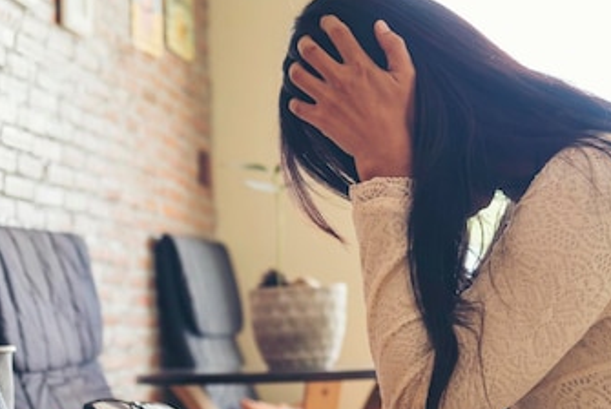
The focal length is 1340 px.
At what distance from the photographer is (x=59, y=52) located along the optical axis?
133 inches

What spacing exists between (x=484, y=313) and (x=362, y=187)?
215mm

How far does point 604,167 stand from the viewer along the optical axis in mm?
1390

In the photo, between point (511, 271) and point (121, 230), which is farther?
point (121, 230)

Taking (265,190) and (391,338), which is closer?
(391,338)

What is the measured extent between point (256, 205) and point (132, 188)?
103cm

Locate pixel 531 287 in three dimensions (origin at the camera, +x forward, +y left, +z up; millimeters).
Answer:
(1351, -225, -83)

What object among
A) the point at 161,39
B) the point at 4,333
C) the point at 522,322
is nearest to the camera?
the point at 522,322

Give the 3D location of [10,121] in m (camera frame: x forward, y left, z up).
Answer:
(3.01, 0.67, 0.19)

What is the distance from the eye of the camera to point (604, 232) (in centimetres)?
135

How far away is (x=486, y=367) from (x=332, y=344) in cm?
247

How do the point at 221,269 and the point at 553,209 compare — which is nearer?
the point at 553,209

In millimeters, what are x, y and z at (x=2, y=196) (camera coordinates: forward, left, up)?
(2971, 676, 18)

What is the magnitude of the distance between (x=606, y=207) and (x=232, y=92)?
370 cm

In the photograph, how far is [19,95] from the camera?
3.08 m

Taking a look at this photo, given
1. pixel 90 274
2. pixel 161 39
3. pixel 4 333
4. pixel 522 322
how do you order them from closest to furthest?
pixel 522 322 → pixel 4 333 → pixel 90 274 → pixel 161 39

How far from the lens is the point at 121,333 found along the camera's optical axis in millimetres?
3821

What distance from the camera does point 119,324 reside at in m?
3.81

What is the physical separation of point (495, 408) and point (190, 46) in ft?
11.7

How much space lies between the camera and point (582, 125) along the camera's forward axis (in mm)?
1457

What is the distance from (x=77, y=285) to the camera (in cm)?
320

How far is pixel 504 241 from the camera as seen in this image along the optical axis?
1403mm

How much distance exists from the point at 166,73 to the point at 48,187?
1249 mm
